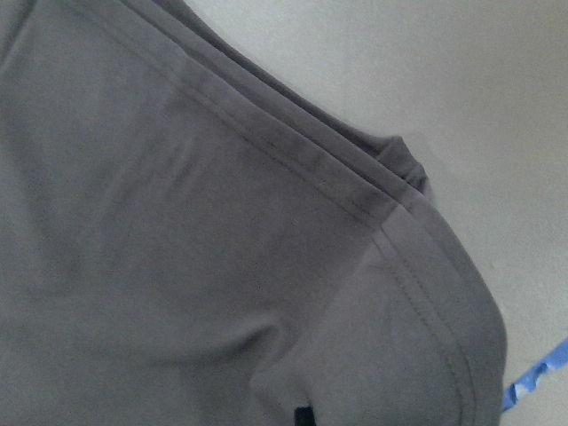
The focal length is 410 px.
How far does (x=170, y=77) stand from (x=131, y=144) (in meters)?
0.047

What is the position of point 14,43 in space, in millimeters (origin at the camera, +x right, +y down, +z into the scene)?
(-174, -108, 263)

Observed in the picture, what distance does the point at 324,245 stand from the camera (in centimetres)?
24.1

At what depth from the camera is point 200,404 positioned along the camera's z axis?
0.257 m

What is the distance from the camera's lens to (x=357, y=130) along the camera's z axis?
232 mm

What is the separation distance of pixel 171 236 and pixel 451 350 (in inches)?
6.66

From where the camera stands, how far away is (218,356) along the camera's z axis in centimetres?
25.1

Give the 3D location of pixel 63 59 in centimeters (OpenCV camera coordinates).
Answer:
(-14.0, -9.6, 25.9)

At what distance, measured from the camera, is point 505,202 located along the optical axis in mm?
221

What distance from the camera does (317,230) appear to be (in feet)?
0.794

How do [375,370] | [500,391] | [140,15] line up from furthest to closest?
[140,15] → [500,391] → [375,370]

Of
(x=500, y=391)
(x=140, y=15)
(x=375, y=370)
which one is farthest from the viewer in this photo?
(x=140, y=15)

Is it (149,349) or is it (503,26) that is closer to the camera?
(503,26)

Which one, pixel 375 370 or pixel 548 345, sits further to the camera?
pixel 548 345

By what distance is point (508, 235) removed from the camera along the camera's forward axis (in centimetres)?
22.2

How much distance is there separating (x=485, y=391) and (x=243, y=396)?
13.6cm

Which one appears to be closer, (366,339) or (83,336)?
(366,339)

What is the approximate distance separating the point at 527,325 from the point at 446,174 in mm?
93

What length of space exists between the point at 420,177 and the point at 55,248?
0.761 feet

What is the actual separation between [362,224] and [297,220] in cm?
3.8

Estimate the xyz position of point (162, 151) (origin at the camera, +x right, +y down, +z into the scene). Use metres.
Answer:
(-0.075, -0.037, 0.252)

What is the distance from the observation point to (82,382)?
0.268 metres

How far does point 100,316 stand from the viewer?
0.263m
